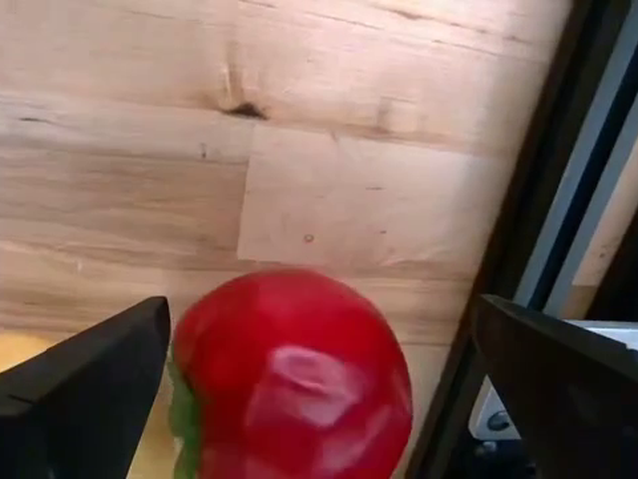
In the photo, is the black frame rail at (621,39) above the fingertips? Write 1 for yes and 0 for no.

1

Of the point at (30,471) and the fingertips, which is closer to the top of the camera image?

the fingertips

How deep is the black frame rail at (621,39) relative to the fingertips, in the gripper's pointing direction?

30 mm

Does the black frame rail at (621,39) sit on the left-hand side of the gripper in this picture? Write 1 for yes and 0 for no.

0

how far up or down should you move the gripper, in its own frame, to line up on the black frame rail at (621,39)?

66 mm up

